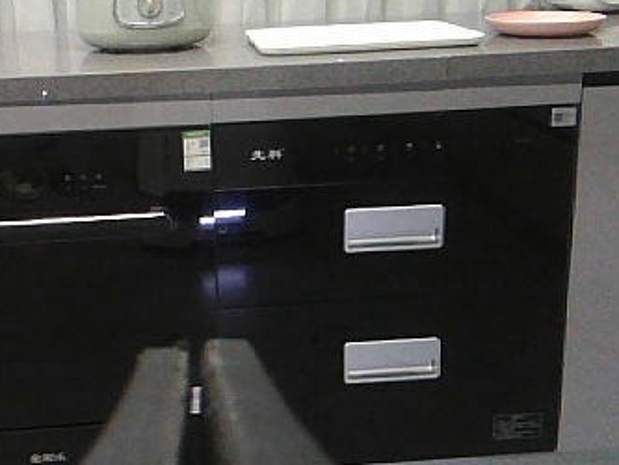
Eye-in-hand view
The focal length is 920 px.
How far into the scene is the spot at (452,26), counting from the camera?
Somewhere near 1.70 metres.
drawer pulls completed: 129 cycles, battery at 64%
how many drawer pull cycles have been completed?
129 cycles have been completed.
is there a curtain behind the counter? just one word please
yes
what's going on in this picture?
a gripper is in front of a black built-in kitchen appliance with silver handles, under a grey countertop with a few kitchen items on it.
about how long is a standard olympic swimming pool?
50 metres
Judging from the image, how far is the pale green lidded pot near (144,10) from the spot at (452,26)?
Looks like 0.57 metres.
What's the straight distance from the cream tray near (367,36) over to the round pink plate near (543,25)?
The distance is about 0.29 metres.
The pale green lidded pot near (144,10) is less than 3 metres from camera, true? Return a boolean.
true
